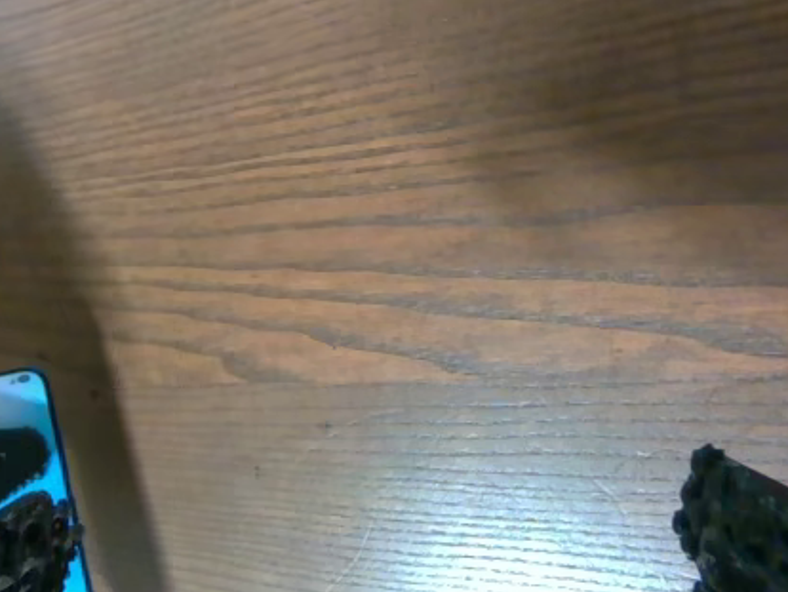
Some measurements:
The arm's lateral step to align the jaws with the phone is 5.6 inches to the left.
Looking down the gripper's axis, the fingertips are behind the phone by 5.5 inches.
